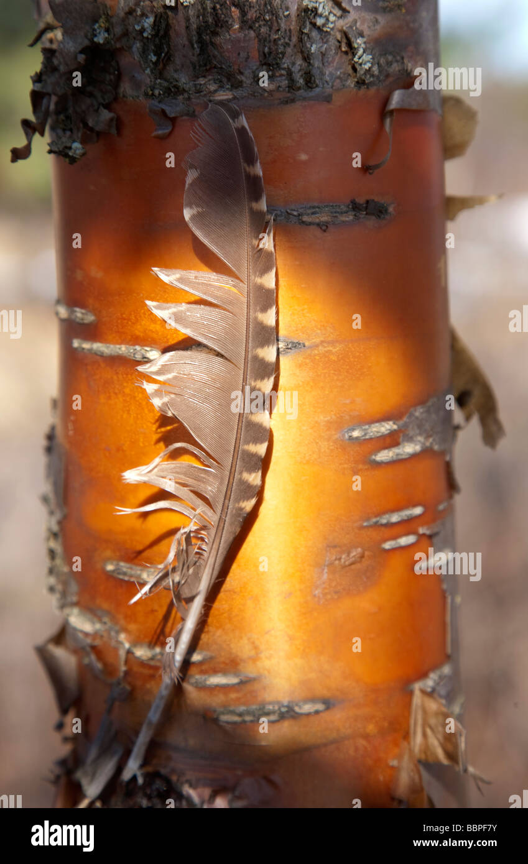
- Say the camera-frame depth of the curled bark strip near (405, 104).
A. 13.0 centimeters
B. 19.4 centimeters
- B. 19.4 centimeters
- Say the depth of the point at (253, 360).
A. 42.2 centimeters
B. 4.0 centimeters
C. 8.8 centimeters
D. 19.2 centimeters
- D. 19.2 centimeters
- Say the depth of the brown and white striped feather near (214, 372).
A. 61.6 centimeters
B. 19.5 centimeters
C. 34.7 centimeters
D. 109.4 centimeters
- B. 19.5 centimeters
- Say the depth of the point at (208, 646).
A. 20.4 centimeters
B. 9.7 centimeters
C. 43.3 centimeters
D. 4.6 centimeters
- A. 20.4 centimeters
